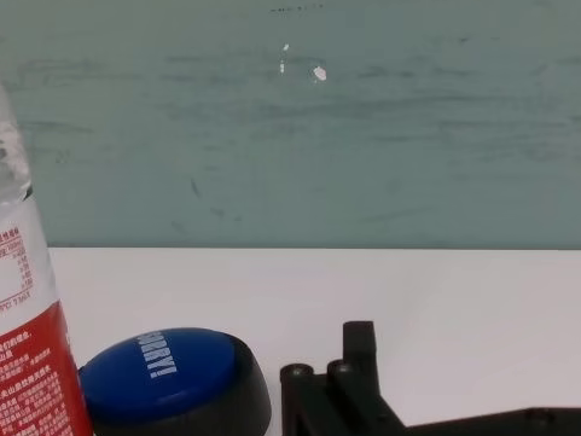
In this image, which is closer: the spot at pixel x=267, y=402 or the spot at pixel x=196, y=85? the spot at pixel x=267, y=402
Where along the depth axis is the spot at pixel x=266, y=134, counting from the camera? 51.3 centimeters
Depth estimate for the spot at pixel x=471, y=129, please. 46.5 centimeters
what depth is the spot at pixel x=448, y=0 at 44.3 centimeters
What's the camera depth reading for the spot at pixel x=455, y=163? 47.6 centimeters
